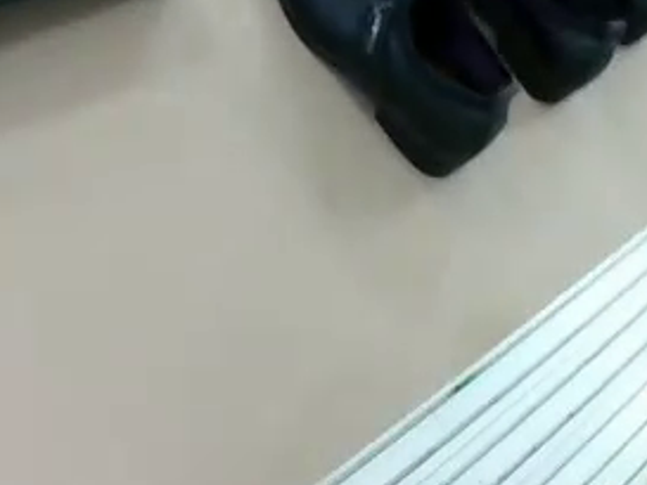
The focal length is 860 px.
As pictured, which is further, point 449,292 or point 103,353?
point 449,292

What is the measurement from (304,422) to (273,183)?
174mm

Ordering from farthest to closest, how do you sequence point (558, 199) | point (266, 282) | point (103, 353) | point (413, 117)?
point (558, 199)
point (413, 117)
point (266, 282)
point (103, 353)

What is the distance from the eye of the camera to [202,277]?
0.566 m

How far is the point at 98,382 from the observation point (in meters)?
0.511

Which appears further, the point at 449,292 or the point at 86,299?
the point at 449,292

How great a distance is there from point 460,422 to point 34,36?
1.586ft

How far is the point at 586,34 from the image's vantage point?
27.54 inches

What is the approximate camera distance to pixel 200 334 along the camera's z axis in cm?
54.9

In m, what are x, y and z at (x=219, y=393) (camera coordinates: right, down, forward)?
(-0.067, 0.095, 0.538)

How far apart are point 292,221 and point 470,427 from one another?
10.93 inches

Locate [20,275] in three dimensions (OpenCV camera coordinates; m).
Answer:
(-0.191, 0.019, 0.519)

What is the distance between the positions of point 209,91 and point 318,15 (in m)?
0.106

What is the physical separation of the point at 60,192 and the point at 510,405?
454 millimetres

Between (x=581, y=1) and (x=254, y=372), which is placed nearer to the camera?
(x=254, y=372)

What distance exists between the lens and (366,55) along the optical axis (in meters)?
0.634

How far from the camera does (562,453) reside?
0.779m

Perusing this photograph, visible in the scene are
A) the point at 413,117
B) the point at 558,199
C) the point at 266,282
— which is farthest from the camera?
the point at 558,199

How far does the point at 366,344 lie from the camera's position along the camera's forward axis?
59.3cm

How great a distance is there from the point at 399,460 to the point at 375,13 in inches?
14.49

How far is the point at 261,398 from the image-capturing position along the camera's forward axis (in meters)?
0.546

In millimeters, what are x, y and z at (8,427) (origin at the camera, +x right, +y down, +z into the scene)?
(-187, 106, 479)

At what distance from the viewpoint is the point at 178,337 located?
0.543 metres
